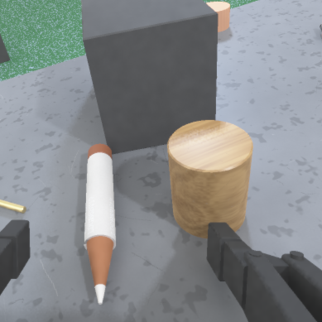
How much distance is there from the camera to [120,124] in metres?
0.223

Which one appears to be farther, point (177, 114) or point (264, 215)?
point (177, 114)

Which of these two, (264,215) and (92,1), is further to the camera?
(92,1)

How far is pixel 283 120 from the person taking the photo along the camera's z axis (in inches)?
9.96

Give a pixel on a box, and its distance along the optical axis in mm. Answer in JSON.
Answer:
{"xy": [149, 57], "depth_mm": 197}

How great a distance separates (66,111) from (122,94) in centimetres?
10.1

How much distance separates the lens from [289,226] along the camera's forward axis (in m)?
0.184

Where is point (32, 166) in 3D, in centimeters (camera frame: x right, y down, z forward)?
(-9.4, 0.4, 23.6)

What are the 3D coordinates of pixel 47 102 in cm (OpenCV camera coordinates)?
(-10.8, -5.6, 30.6)

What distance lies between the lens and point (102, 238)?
0.166 metres

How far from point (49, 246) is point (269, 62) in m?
0.255

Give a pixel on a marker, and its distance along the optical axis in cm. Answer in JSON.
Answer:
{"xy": [99, 215], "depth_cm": 17.6}

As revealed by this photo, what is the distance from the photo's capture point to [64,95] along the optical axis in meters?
0.313

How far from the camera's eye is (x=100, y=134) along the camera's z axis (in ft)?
0.850

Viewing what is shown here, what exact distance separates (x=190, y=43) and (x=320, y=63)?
16.7cm

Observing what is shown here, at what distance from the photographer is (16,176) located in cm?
22.9

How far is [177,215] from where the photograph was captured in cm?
18.3

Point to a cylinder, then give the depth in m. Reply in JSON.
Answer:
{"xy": [209, 175], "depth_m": 0.150}

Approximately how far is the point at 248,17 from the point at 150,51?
0.269 m
